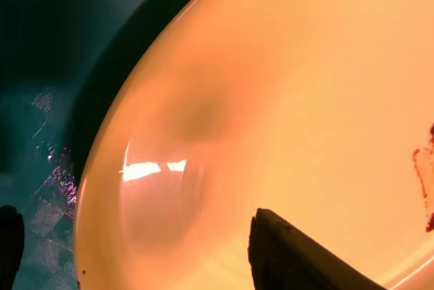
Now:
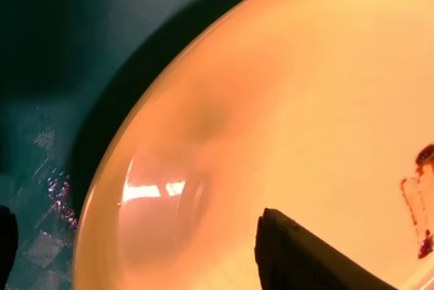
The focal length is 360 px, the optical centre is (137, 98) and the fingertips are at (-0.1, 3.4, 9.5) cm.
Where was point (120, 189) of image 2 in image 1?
[119, 166]
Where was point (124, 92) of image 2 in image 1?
[129, 50]
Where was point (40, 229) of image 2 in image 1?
[38, 197]
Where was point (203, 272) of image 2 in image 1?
[211, 250]
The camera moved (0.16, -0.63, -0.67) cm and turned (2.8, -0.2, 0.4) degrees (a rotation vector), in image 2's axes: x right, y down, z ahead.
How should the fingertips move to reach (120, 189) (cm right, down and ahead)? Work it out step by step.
Same point in image 1: (119, 166)
Lens distortion: small
With the camera's turn undone = (119, 166) rotated by (-2.8, 0.2, -0.4) degrees = (121, 185)
Disparity in y = 185 − 189 = -4 px, too small to triangulate
Depth by eye ≈ 11.3 cm
Right of the camera = (x − centre x) × depth ÷ focal length = (120 − 137) × 11.3 ÷ 360 = -0.5 cm
Down from the camera = (y − centre y) × depth ÷ focal length = (189 − 98) × 11.3 ÷ 360 = 2.9 cm
Offset = (right, down, depth) − fingertips = (-0.5, 2.9, 11.3) − (-0.1, 3.4, 9.5) = (-0.4, -0.5, 1.8) cm
Is that point where the fingertips would close? no
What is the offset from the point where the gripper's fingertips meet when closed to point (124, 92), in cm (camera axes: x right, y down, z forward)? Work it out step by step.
Same point in image 1: (129, 50)
Lens distortion: small
With the camera's turn undone = (129, 50) rotated by (-2.8, 0.2, -0.4) degrees = (130, 68)
Disparity in y = 68 − 92 = -24 px
Pixels from centre = 68 − 98 = -30 px
Depth = (focal length × move down − pixels from centre × move ahead) ÷ disparity = (360 × (-0.63) − (-30) × (-0.67)) ÷ (-24) = (-226.8 − 20.1) ÷ (-24) = -246.9 ÷ (-24) = 10.3 cm
Right of the camera = (x − centre x) × depth ÷ focal length = (124 − 137) × 10.3 ÷ 360 = -0.4 cm
Down from the camera = (y − centre y) × depth ÷ focal length = (92 − 98) × 10.3 ÷ 360 = -0.2 cm
Offset = (right, down, depth) − fingertips = (-0.4, -0.2, 10.3) − (-0.1, 3.4, 9.5) = (-0.3, -3.6, 0.8) cm
Is that point where the fingertips would close? no
